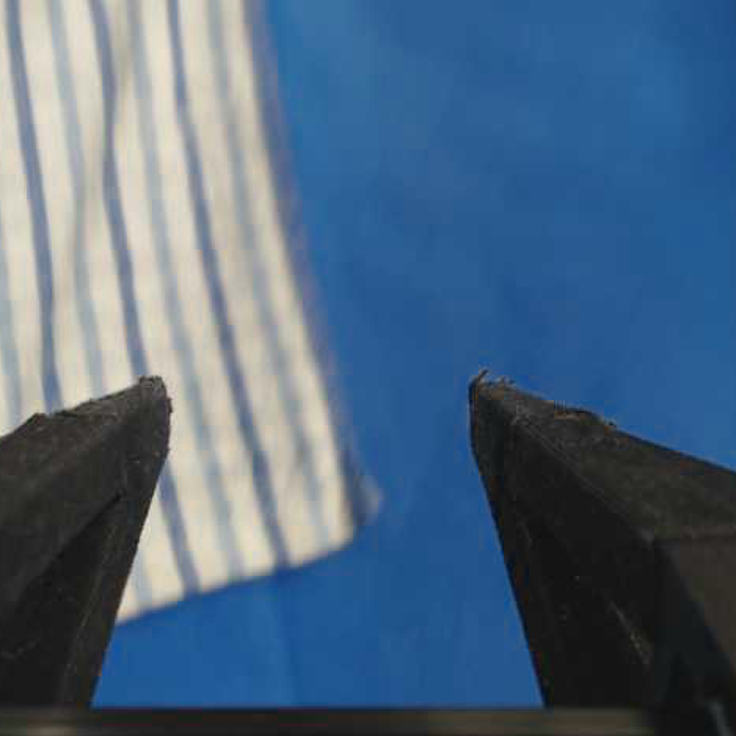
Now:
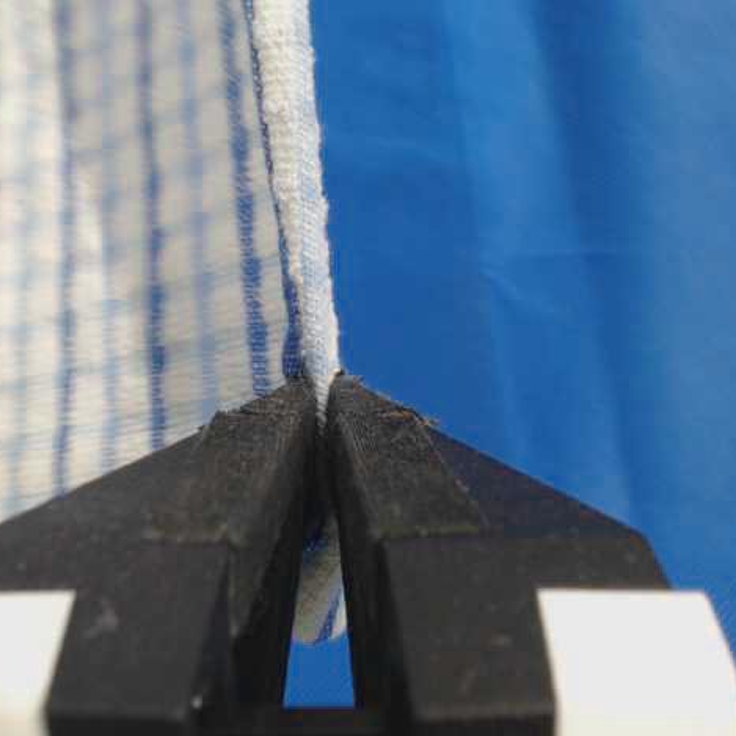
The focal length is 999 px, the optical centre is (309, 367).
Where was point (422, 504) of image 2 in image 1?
on the gripper
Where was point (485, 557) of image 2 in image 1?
on the gripper
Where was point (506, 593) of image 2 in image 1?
on the gripper
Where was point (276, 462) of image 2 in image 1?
on the gripper
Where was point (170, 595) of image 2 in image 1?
on the gripper
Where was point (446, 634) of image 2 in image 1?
on the gripper
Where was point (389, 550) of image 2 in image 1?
on the gripper
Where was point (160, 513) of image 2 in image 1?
on the gripper
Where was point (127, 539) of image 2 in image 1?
on the gripper
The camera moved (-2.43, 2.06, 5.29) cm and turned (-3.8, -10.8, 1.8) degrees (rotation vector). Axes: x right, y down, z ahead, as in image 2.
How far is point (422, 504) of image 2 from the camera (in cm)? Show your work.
Same point in image 1: it moves with the camera, so can't triangulate
Depth by eye ≈ 9.3 cm
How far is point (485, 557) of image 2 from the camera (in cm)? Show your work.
Same point in image 1: it moves with the camera, so can't triangulate
Depth by eye ≈ 8.0 cm
